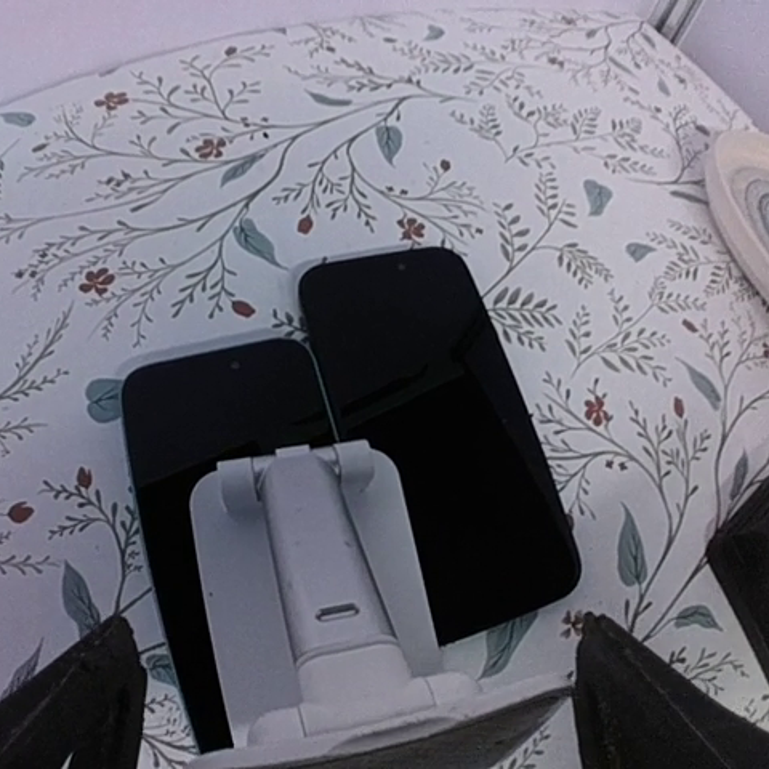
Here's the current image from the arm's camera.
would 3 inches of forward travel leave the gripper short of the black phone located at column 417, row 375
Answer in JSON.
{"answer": true}
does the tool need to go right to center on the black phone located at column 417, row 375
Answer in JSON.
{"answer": true}
